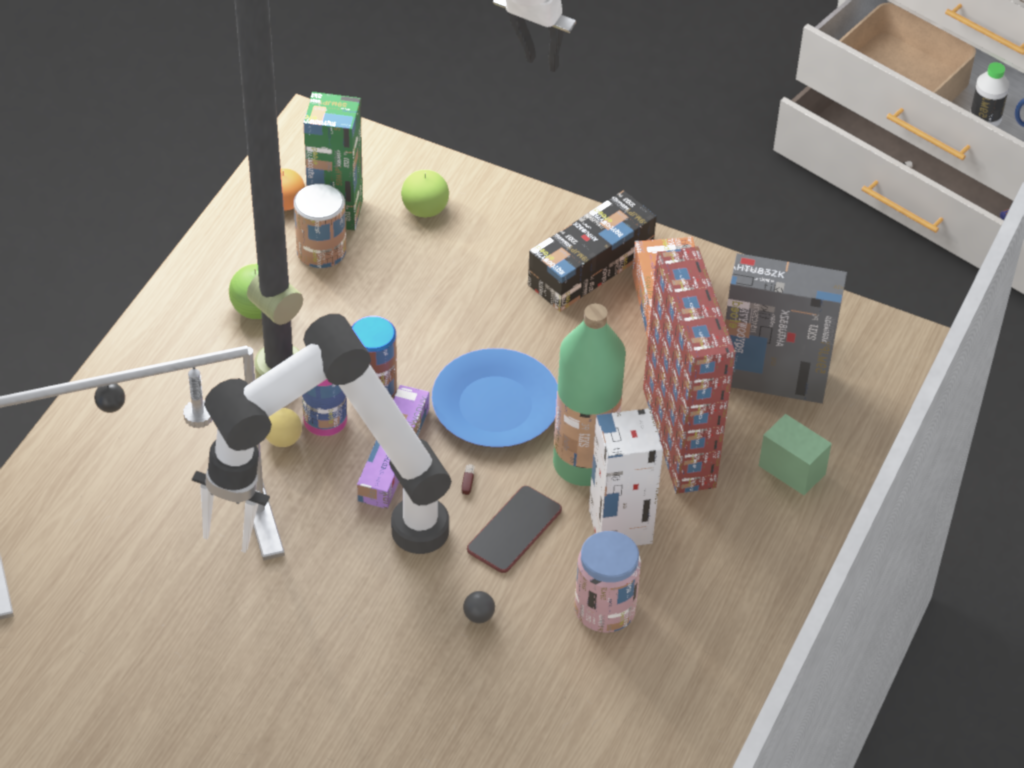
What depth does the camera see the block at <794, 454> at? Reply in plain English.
From the viewpoint of this photo, the block at <794, 454> is 3.51 metres away.
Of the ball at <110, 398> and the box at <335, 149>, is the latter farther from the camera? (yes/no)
yes
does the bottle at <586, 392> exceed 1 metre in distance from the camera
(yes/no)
yes
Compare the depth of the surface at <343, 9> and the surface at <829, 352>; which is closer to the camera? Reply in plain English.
Measured from the camera, the closer of the surface at <343, 9> and the surface at <829, 352> is the surface at <829, 352>.
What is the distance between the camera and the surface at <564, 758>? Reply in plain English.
The estimated depth of the surface at <564, 758> from the camera is 3.27 metres.
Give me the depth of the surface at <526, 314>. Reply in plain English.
The z-distance from the camera to the surface at <526, 314> is 3.76 metres.
